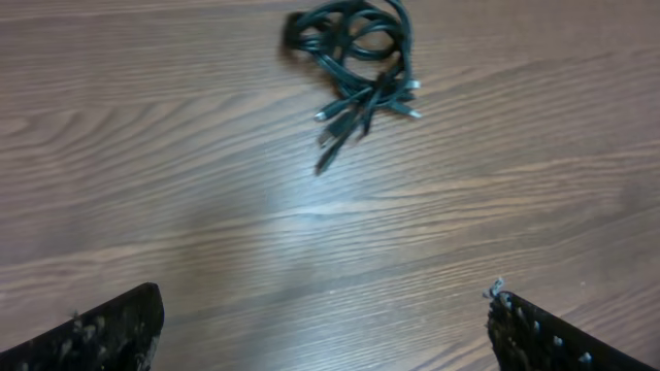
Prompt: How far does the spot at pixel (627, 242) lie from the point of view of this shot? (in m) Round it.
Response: approximately 0.39 m

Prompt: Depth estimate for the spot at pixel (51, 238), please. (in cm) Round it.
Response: approximately 28 cm

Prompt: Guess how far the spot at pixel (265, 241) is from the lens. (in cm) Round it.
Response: approximately 31 cm

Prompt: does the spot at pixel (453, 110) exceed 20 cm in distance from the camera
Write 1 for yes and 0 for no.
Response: 1

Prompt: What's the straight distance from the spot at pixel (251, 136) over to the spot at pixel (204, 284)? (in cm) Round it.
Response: approximately 14 cm

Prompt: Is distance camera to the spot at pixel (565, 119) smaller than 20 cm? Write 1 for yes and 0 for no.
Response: 0

